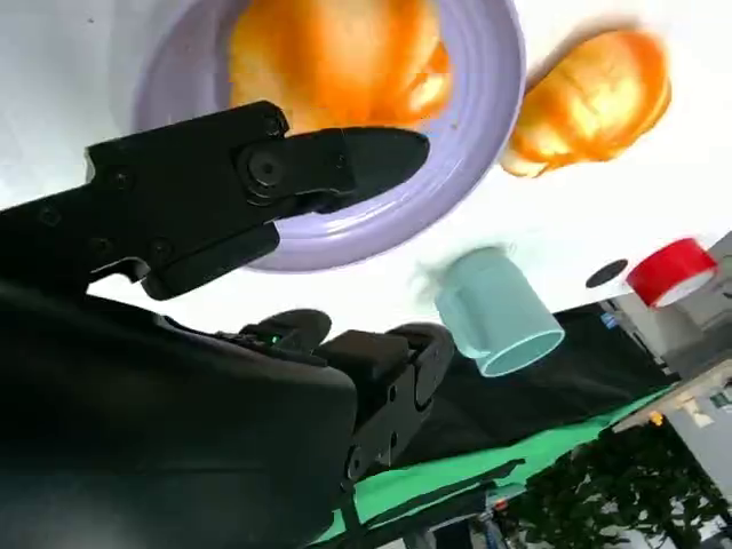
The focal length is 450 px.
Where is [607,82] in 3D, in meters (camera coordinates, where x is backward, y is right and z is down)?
(-0.244, 0.133, -0.108)

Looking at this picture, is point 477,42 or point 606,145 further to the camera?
point 606,145

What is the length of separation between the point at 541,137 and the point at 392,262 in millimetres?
155

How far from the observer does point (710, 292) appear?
1691 millimetres

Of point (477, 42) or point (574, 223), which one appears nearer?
point (477, 42)

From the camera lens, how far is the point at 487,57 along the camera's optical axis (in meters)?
0.229

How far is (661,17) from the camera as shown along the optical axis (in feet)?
0.874

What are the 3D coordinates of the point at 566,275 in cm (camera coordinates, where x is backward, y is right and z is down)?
(-53.3, 23.9, -0.5)

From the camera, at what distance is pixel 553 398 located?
0.870 m

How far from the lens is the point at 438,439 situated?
0.787m

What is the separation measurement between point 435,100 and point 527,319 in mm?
217

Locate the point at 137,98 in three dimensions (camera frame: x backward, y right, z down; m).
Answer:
(-0.196, -0.101, -0.079)

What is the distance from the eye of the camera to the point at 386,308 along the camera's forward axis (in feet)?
1.426

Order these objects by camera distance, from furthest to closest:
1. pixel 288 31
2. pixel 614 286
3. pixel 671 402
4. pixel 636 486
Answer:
pixel 636 486 → pixel 671 402 → pixel 614 286 → pixel 288 31

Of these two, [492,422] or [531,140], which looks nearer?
[531,140]

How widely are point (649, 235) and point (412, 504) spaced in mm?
739

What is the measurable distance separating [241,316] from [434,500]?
2.884 feet

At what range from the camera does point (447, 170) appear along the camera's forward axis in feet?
0.949

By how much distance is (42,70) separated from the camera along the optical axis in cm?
17.6

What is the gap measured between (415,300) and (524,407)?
0.527m

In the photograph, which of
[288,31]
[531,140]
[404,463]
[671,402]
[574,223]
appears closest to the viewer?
[288,31]

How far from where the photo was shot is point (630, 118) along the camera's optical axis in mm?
254

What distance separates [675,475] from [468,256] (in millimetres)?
4042
